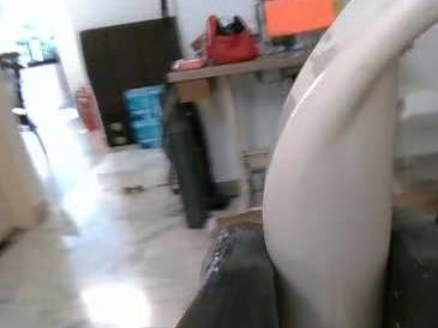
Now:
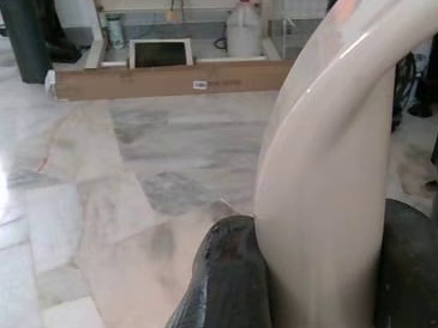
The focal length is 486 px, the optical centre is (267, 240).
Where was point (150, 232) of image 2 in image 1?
out of view
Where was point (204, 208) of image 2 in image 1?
out of view
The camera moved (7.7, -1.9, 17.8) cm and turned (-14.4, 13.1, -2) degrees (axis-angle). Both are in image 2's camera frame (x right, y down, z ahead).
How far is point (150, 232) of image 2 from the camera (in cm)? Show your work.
Match in image 1: out of view, so can't triangulate
Estimated depth ≈ 118.2 cm
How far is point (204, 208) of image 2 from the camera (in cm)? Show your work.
Match in image 1: out of view, so can't triangulate
Estimated depth ≈ 125.8 cm
